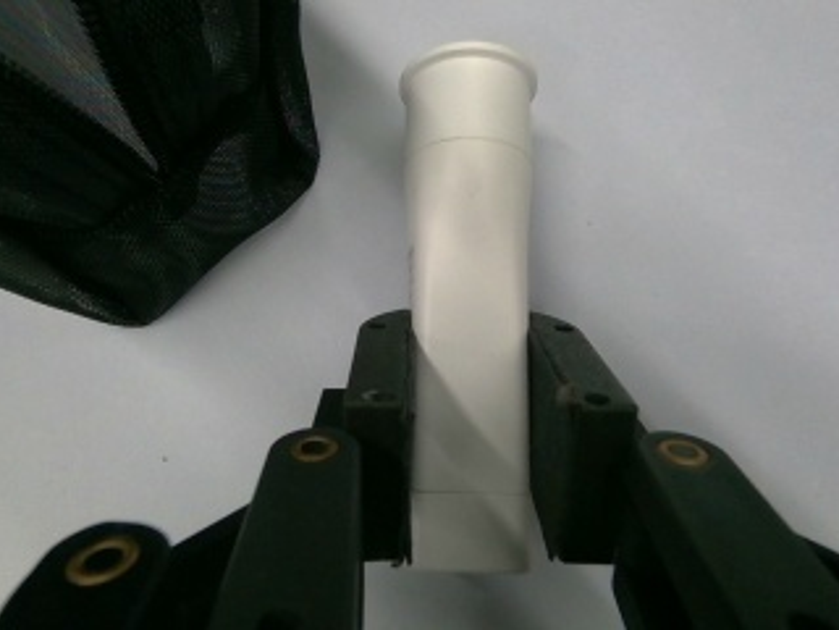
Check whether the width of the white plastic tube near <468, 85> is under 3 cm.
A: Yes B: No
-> A
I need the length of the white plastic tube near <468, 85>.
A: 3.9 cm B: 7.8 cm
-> B
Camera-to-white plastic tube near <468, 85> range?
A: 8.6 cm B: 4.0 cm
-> A
